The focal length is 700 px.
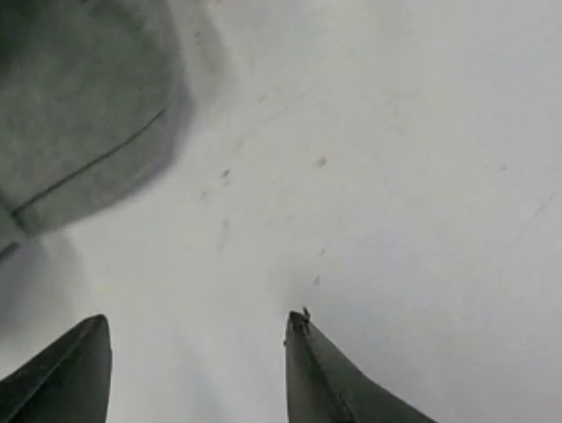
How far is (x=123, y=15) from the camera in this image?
219 mm

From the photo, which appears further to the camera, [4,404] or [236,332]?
[236,332]

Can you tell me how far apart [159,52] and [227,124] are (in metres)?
0.031

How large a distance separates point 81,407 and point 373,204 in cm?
13.7

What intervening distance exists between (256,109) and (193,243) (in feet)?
0.162

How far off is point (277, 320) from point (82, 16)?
0.118 m

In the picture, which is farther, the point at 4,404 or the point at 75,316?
the point at 75,316

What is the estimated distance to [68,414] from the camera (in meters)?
0.108

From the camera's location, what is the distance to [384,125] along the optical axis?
229 millimetres

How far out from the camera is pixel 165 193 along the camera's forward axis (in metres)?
0.235

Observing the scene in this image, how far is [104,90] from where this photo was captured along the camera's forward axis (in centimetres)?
22.8

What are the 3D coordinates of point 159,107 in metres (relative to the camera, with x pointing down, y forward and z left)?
(-0.034, 0.230, 0.040)

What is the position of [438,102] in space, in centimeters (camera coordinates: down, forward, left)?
(-3.4, 22.8, -4.9)

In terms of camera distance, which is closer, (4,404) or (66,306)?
(4,404)

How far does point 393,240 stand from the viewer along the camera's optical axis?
0.769 ft

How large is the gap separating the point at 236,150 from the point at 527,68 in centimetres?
9.4

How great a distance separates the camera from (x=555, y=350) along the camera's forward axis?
9.35 inches

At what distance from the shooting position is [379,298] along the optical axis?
0.237 meters

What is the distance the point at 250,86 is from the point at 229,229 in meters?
0.047

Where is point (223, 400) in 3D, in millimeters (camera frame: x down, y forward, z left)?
(67, 245, 21)

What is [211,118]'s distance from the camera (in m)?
0.231
